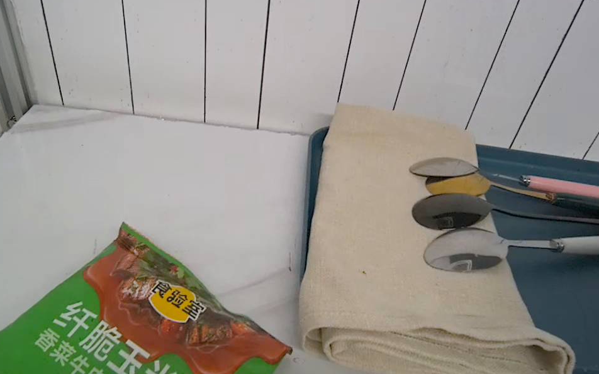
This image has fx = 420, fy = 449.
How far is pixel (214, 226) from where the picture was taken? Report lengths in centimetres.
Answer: 32.3 cm
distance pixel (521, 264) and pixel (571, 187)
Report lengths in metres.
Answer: 0.134 m
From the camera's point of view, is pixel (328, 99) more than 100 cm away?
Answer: No
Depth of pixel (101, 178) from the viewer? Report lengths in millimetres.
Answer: 343 mm
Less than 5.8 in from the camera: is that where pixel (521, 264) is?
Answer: No
